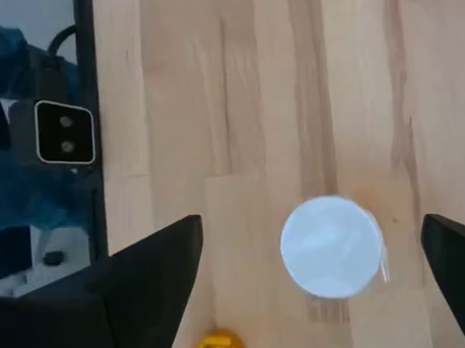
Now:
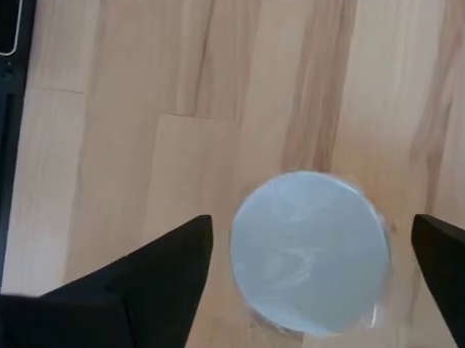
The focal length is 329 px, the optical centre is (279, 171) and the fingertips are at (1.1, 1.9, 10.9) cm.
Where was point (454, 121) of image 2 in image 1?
[416, 131]
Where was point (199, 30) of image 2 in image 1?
[220, 109]
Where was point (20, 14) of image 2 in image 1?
[93, 131]
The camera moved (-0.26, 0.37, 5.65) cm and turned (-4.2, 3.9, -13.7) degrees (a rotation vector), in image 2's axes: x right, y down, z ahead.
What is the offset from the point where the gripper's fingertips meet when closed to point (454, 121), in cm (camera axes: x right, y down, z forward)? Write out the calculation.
Same point in image 1: (416, 131)
Lens distortion: small
With the camera's turn undone = (416, 131) rotated by (4.2, -3.9, 13.7) degrees = (400, 138)
Parallax in x = 400 - 454 = -54 px
Pixels from centre = 400 - 279 = 121 px
Depth = (focal length * move right - pixels from centre * move ahead) / parallax = (329 * (-0.26) - 121 * 5.65) / (-54) = (-85.54 - 683.65) / (-54) = -769.19 / (-54) = 14.2 cm
Right of the camera = (x - centre x) * depth / focal length = (454 - 279) * 14.2 / 329 = 7.6 cm
Down from the camera = (y - centre y) * depth / focal length = (121 - 171) * 14.2 / 329 = -2.2 cm
Offset = (right, down, depth) - fingertips = (7.6, -2.2, 14.2) - (1.1, 1.9, 10.9) = (6.5, -4.1, 3.3) cm
Between the fingers? no
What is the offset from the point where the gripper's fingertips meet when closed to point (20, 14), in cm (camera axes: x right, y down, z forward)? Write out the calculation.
Same point in image 1: (93, 131)
Lens distortion: small
With the camera's turn undone = (93, 131) rotated by (4.2, -3.9, 13.7) degrees = (78, 56)
Parallax in x = 78 - 20 = 58 px
Pixels from centre = 78 - 279 = -201 px
Depth = (focal length * move right - pixels from centre * move ahead) / parallax = (329 * (-0.26) - (-201) * 5.65) / 58 = (-85.54 - (-1135.65)) / 58 = 1050.11 / 58 = 18.1 cm
Right of the camera ~ -14.4 cm
Down from the camera ~ -8.7 cm
Offset = (right, down, depth) - fingertips = (-14.4, -8.7, 18.1) - (1.1, 1.9, 10.9) = (-15.5, -10.6, 7.2) cm
Between the fingers? no
